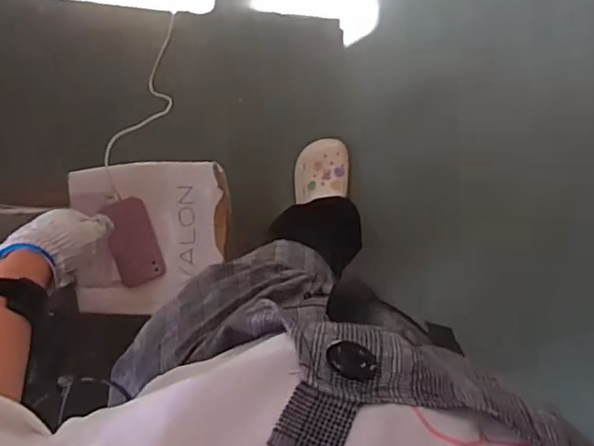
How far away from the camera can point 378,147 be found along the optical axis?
166.2 cm

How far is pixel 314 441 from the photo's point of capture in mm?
240

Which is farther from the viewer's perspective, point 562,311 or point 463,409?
point 562,311

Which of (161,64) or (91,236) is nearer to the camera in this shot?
(91,236)

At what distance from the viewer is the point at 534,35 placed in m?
1.434

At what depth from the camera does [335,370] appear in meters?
0.275

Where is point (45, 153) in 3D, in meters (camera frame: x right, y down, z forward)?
(-0.591, -0.163, 1.384)

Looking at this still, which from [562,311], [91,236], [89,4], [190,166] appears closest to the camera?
[91,236]

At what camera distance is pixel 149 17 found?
1.376 meters

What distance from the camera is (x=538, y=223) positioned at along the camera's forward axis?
1.513m

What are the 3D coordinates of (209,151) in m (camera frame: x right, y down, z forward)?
(-0.213, -0.174, 1.445)

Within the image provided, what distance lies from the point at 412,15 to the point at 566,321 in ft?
2.757

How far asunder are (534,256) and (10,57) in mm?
1328

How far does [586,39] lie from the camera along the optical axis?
4.547 ft

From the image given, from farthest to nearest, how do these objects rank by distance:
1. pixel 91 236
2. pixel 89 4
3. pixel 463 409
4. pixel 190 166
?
pixel 89 4, pixel 190 166, pixel 91 236, pixel 463 409

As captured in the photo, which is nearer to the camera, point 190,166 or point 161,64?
point 190,166

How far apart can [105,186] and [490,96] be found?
3.194ft

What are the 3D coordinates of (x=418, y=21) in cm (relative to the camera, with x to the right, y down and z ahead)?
(30.2, -50.2, 150.8)

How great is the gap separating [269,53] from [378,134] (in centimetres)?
40.4

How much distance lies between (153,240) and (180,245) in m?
0.050

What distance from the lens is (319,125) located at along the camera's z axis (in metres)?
1.474

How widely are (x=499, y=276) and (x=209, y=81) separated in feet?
2.932

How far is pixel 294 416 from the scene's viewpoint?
245 mm
